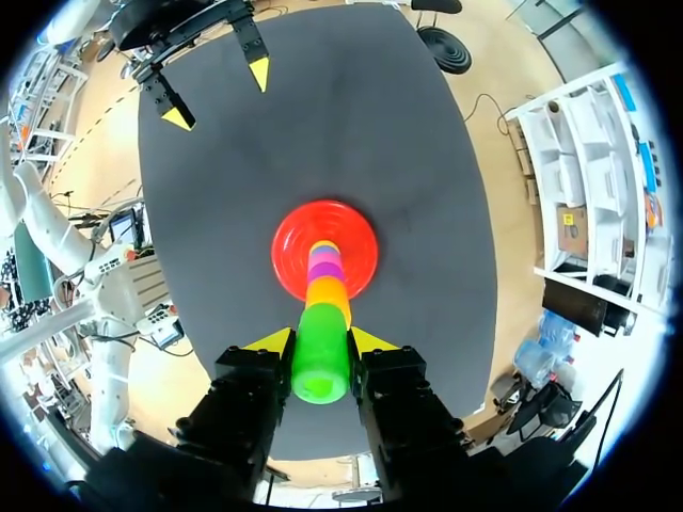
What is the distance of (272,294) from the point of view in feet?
1.261

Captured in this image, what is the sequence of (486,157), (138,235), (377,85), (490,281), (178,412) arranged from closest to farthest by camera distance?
(377,85)
(490,281)
(138,235)
(486,157)
(178,412)

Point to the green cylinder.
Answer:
[321, 368]

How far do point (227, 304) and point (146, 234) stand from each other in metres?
0.745

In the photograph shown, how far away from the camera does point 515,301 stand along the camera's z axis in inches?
44.93

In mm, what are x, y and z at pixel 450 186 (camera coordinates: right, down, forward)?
(221, -114, 355)

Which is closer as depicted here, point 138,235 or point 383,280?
point 383,280

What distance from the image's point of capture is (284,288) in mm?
383

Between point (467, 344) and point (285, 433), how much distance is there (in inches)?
19.85

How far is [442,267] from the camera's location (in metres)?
0.376

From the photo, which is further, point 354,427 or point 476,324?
point 354,427

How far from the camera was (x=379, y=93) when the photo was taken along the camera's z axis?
33.2 cm

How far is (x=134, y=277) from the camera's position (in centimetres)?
46.6

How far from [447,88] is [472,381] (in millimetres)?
686

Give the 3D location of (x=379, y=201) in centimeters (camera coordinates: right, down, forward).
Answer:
(8.4, -7.9, 36.1)

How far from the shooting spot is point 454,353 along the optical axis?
1.323 feet

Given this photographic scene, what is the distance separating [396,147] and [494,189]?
1.148 m

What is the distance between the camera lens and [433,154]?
34.7 cm
